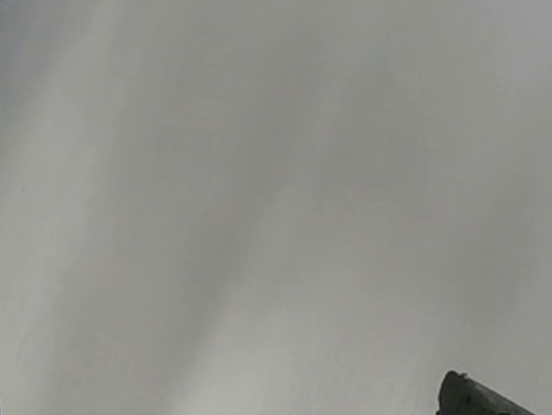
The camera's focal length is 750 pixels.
Input: i need the depth for the spot at (x=509, y=287)
Use inches. Digits only.
Output: 14.1
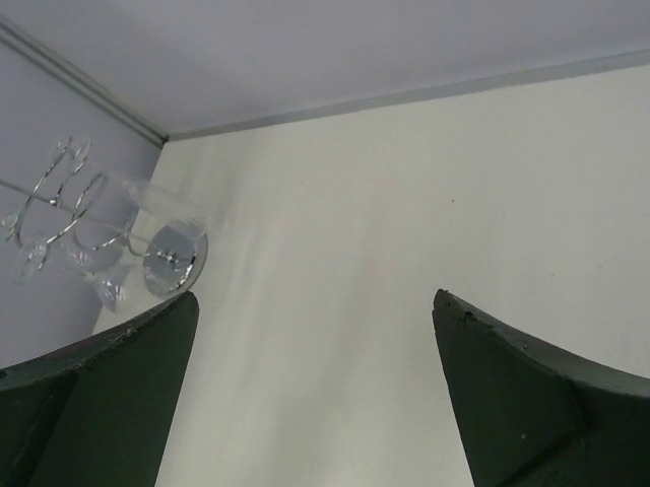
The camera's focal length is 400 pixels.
Input: i need the depth for the spot at (x=324, y=331)
Use inches. Digits only.
Output: 20.4
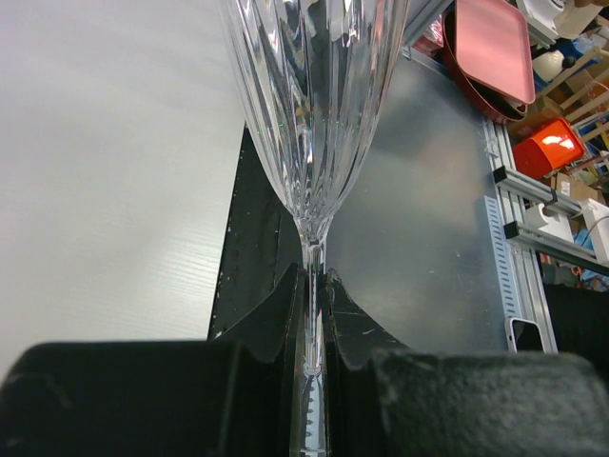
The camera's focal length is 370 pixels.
Input: i need the depth for the spot at (x=172, y=171)
Use inches. Digits only.
Output: 16.5
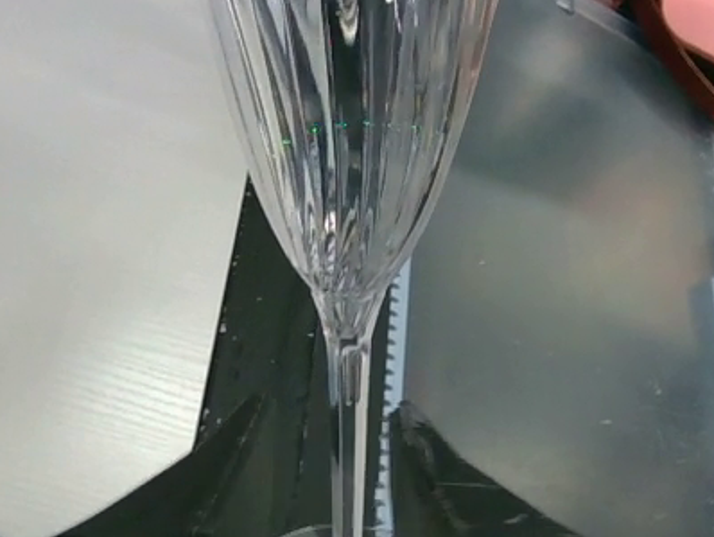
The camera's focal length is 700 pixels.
Input: i need the depth for the spot at (x=700, y=70)
Use inches. Digits only.
Output: 32.7
